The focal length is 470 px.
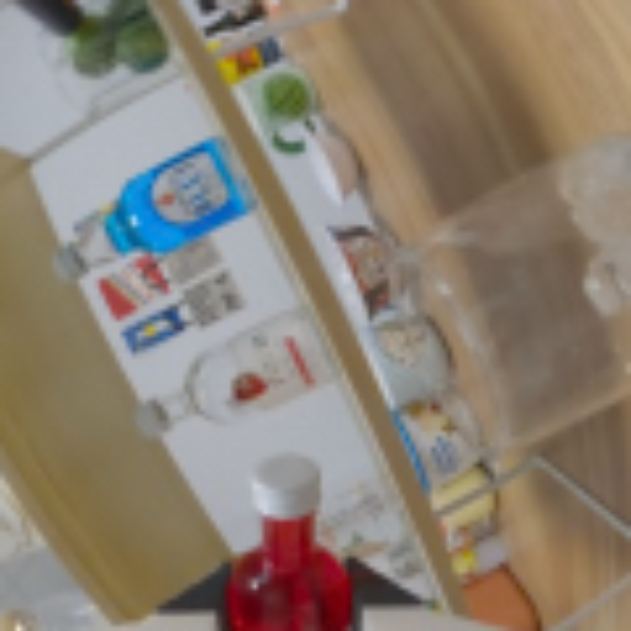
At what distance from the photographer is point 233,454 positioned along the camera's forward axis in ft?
6.799

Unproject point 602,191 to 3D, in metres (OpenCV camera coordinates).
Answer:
(0.072, -0.032, 0.095)

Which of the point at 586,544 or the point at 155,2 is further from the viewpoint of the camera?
the point at 586,544

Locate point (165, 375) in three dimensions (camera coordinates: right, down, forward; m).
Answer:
(-0.680, 0.273, 2.005)

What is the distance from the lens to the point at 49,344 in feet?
0.871

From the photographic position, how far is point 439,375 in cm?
14.2

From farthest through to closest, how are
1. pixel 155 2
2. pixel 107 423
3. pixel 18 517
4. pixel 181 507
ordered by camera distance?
1. pixel 181 507
2. pixel 107 423
3. pixel 18 517
4. pixel 155 2

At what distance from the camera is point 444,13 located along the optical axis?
8.98 inches

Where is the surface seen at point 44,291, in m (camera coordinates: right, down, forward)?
(-0.192, -0.020, 0.288)

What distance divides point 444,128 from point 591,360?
0.915 feet

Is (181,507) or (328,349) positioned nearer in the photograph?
(328,349)

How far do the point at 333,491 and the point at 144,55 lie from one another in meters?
2.200

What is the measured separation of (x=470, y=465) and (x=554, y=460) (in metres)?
0.265

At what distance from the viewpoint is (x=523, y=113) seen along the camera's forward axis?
0.725ft

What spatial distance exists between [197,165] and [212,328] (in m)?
1.867

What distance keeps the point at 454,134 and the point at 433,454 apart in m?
0.425

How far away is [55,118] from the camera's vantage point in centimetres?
182.1

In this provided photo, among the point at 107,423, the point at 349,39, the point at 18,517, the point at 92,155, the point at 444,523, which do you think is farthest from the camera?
the point at 92,155

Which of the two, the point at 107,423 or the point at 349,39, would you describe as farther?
the point at 349,39

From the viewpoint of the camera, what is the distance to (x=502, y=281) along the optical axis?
92 millimetres

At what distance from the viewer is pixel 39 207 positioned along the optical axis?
335 millimetres

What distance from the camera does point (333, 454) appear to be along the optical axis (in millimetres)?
2113
